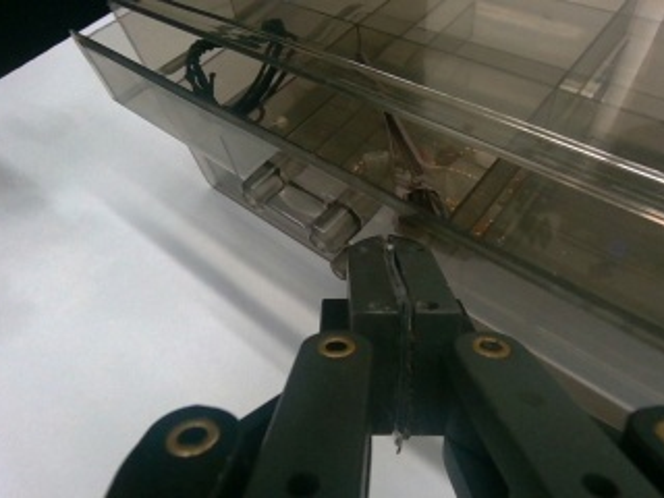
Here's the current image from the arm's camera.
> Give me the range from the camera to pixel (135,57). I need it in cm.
18.2cm.
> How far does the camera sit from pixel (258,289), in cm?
21.1cm.
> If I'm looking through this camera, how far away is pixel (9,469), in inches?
7.3in.
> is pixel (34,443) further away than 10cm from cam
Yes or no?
Yes.
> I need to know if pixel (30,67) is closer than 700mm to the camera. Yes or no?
Yes.
